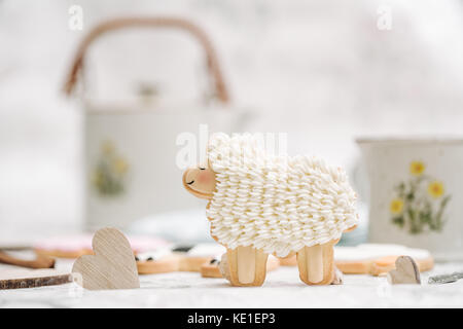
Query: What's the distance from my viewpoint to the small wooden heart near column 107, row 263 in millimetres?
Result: Roughly 479 mm from the viewpoint.
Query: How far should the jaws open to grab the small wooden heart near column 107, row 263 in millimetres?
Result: It's about 33 mm across.
